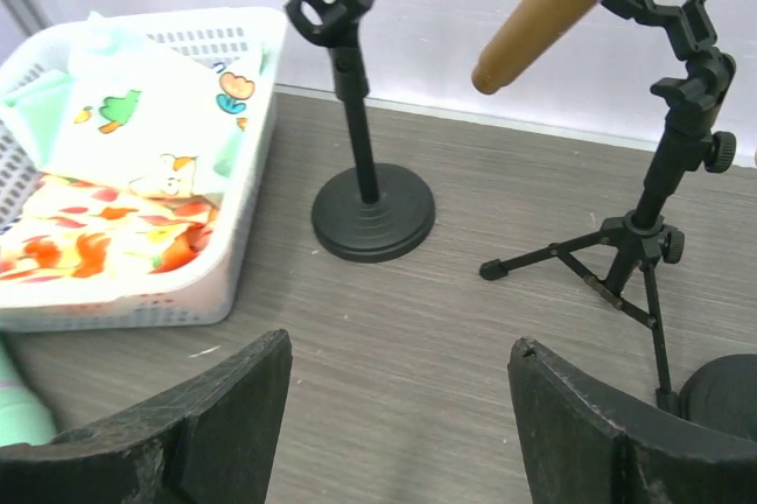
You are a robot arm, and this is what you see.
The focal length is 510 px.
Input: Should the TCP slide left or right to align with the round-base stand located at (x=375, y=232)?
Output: Pretty sure it's left.
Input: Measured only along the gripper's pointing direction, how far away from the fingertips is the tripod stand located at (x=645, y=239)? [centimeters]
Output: 13.9 cm more.
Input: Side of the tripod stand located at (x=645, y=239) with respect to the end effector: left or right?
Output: Right, that's it.
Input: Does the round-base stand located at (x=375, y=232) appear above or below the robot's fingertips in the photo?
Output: The round-base stand located at (x=375, y=232) appears above the robot's fingertips in the photo.
